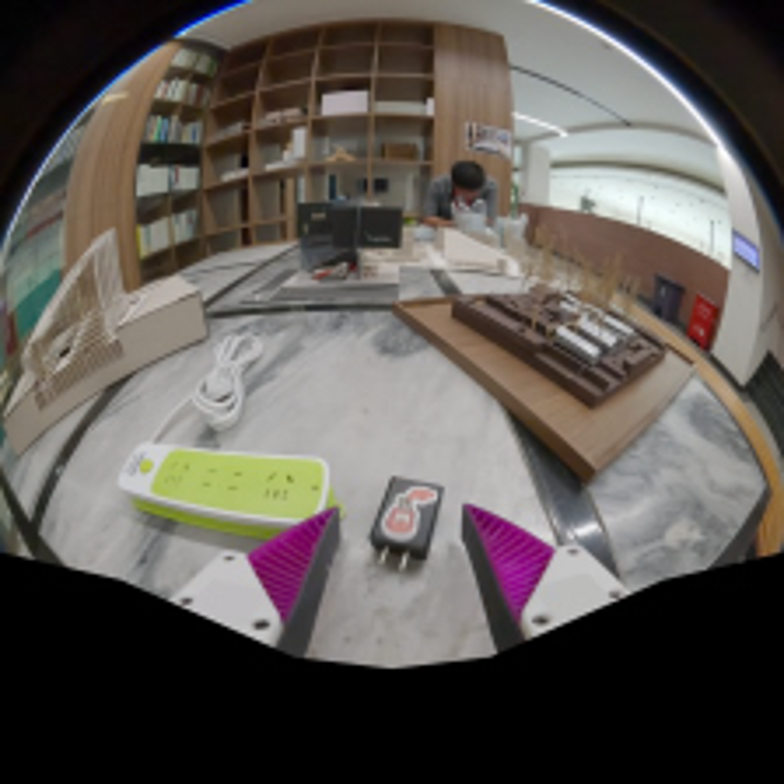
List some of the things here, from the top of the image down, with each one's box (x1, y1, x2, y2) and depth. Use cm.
- black monitor: [298, 203, 332, 238], 71.0 cm
- black monitor: [332, 206, 402, 248], 60.4 cm
- dark brown architectural model: [452, 284, 665, 406], 35.9 cm
- wooden board: [392, 298, 693, 483], 27.1 cm
- green white power strip: [119, 444, 340, 539], 18.7 cm
- black power adapter: [371, 476, 444, 570], 17.5 cm

